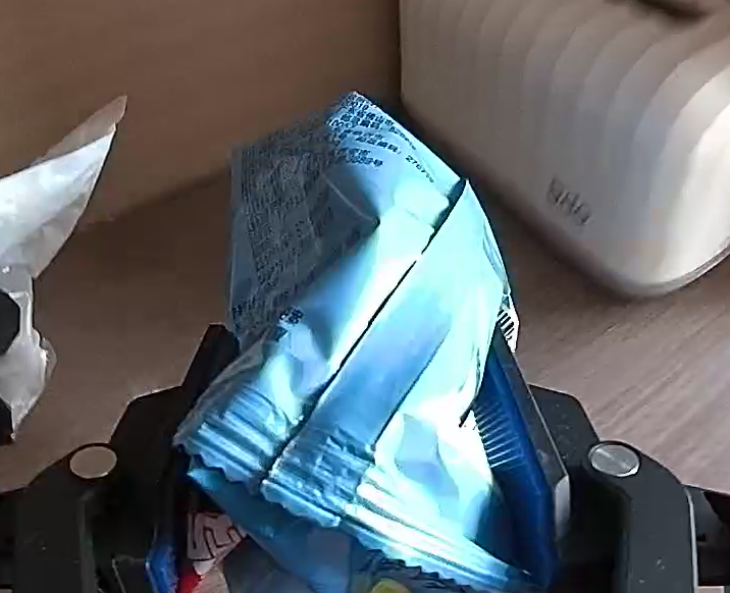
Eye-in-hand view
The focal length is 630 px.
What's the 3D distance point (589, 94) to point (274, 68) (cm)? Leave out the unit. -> 14.4
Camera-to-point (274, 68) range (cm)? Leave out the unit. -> 26.5
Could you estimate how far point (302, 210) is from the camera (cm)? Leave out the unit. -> 10.7
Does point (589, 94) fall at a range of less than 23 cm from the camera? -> Yes.
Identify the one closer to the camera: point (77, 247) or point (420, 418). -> point (420, 418)
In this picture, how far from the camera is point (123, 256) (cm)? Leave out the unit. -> 25.8
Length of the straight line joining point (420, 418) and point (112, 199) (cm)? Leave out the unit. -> 22.9
